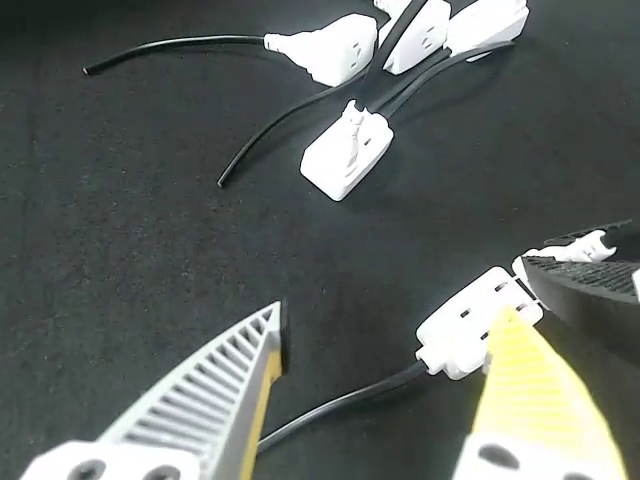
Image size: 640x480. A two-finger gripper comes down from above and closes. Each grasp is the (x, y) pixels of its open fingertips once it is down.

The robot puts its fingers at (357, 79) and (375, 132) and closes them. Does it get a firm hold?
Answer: No

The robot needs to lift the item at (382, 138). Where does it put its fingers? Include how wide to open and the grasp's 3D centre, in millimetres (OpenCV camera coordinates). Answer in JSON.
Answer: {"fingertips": [[312, 109], [401, 172]], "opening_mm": 59, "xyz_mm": [23, -48, 232]}

